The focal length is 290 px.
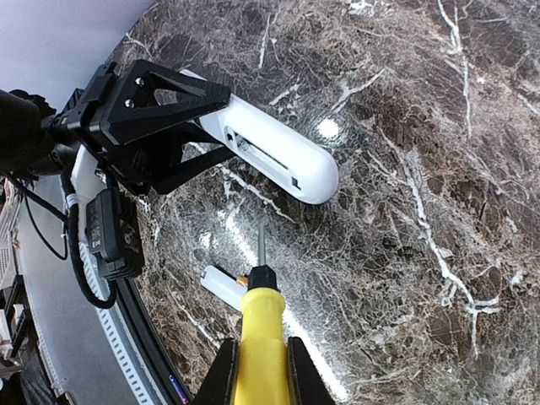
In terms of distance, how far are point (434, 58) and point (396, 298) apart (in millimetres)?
232

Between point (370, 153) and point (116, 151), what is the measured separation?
0.213m

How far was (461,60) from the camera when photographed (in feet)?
0.700

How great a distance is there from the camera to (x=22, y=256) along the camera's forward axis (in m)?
0.639

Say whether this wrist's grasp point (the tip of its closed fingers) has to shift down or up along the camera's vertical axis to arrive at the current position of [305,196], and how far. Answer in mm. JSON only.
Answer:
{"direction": "up", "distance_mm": 56}

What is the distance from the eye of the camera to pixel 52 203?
0.541 meters

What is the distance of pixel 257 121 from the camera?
0.166 m

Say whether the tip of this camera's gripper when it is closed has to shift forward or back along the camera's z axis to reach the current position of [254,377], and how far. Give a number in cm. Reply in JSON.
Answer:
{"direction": "back", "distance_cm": 2.3}

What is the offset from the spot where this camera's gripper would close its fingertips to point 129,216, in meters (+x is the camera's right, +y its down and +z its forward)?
(-0.086, -0.044, 0.080)

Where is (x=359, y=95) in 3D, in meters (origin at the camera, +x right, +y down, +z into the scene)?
(0.096, -0.106, 0.261)

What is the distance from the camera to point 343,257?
0.252 m

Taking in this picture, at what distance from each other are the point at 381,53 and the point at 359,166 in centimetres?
12.5

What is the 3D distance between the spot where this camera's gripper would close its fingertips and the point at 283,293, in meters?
0.185

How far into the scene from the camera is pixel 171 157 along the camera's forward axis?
8.86 inches

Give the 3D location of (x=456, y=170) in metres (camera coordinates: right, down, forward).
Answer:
(0.169, -0.028, 0.213)

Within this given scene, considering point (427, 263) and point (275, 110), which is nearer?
point (427, 263)

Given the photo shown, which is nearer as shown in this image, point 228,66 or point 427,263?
point 427,263

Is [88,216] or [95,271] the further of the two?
[95,271]

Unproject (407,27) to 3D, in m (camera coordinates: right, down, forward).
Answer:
(0.155, -0.187, 0.241)

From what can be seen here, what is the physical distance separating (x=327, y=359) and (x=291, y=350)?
20.0cm

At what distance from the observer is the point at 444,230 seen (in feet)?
0.699

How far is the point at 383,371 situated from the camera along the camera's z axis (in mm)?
219

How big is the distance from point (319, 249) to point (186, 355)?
0.218 meters

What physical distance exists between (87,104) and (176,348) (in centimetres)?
30.5

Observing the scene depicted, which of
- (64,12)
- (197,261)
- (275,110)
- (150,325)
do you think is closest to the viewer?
(275,110)

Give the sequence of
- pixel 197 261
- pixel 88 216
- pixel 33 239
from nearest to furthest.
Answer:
pixel 88 216
pixel 197 261
pixel 33 239

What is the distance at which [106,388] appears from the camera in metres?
0.394
